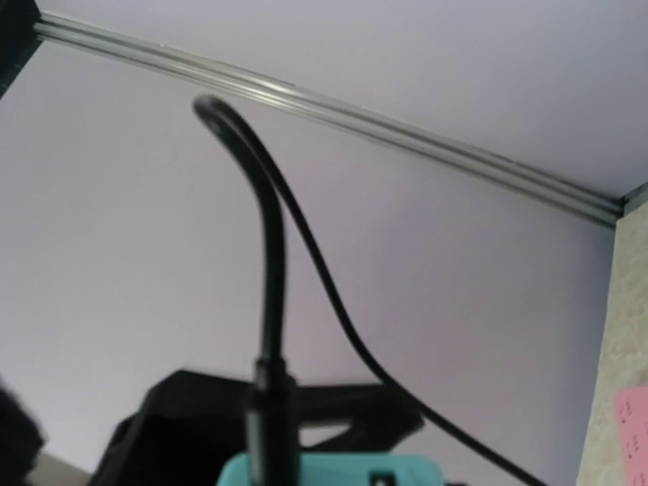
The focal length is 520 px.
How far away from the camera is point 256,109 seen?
0.74 meters

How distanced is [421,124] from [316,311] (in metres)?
0.30

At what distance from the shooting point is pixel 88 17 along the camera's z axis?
0.72m

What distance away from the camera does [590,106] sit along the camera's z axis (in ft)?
1.85

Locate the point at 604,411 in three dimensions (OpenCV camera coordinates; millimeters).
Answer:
(341, 200, 552)

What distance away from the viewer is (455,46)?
1.835 feet

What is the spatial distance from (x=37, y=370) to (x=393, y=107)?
1.908ft

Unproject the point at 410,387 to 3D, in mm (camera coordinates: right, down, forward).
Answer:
(113, 178, 622)

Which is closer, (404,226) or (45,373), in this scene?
(45,373)

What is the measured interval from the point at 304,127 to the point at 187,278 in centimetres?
27.6

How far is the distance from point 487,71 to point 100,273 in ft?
1.78

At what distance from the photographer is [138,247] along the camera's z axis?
65.4 cm

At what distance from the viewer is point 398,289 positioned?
0.67 meters

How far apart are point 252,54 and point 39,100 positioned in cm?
34.2

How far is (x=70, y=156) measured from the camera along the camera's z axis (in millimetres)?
694

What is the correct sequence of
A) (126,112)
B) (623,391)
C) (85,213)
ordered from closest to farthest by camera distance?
(623,391) < (85,213) < (126,112)

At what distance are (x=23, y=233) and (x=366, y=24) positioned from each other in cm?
52.2

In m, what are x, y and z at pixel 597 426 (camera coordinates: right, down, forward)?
(0.335, 0.220, 0.555)

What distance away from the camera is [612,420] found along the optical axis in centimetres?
53.1

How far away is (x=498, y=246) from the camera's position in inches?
27.51

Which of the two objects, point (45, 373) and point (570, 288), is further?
point (570, 288)

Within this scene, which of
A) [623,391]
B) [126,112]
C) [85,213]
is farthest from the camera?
[126,112]

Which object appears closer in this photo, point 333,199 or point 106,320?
point 106,320
